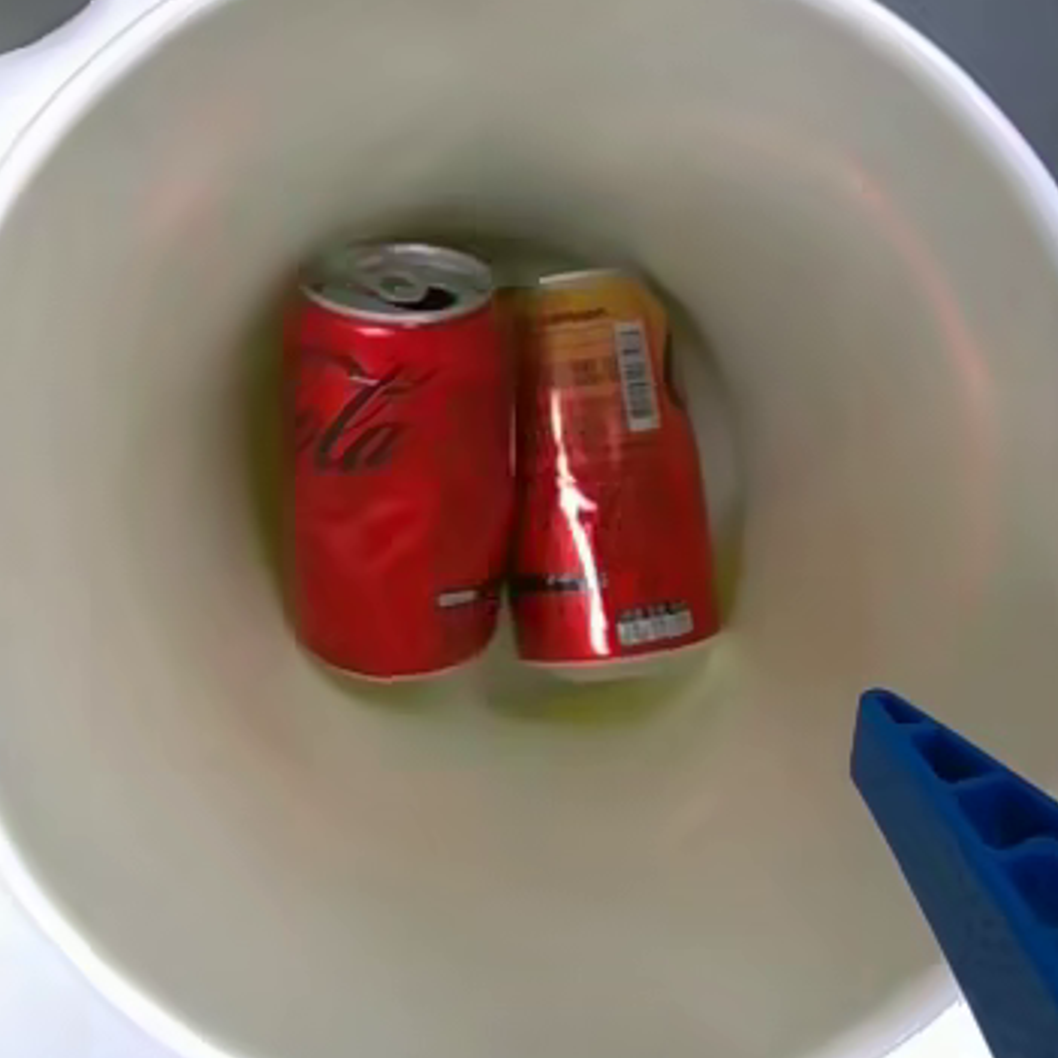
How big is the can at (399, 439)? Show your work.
Actual span ≈ 12.6 cm
Endpoints: (399, 245), (399, 679)
Span in pixels = 679 − 245 = 434 px
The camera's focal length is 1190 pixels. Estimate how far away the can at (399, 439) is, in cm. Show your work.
Depth = focal length × actual span ÷ span in pixels = 1190 × 12.6 ÷ 434 = 34.5 cm
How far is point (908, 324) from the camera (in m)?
0.251
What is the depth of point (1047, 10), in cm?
68.3
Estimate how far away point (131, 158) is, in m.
0.225
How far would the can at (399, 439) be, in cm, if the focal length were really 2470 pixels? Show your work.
Depth = focal length × actual span ÷ span in pixels = 2470 × 12.6 ÷ 434 = 71.7 cm
